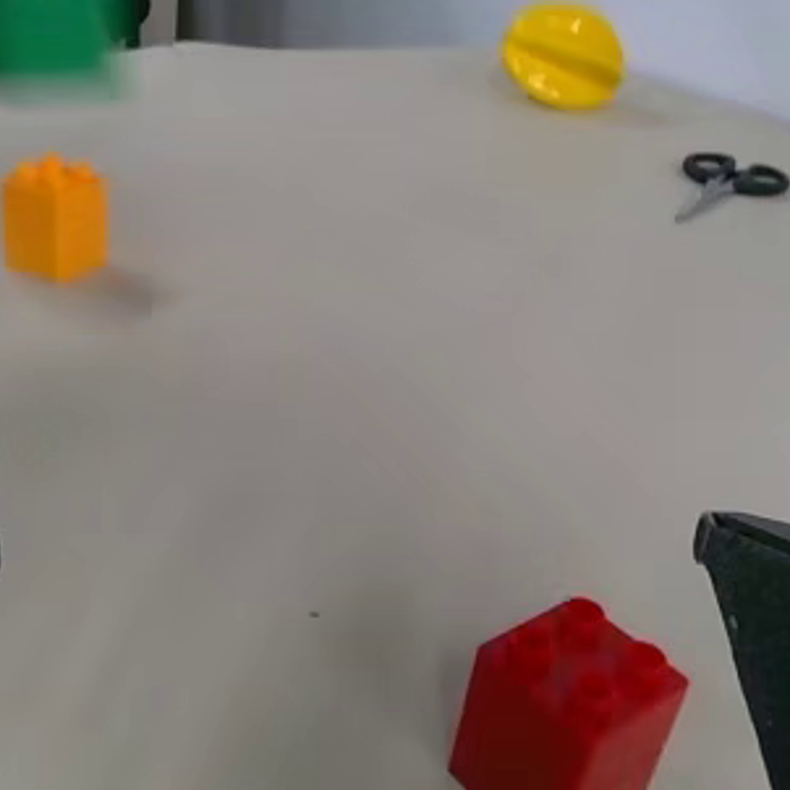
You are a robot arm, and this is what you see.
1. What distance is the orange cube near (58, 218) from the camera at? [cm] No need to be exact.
Somewhere near 40 cm.
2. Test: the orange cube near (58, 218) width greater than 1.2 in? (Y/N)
Y
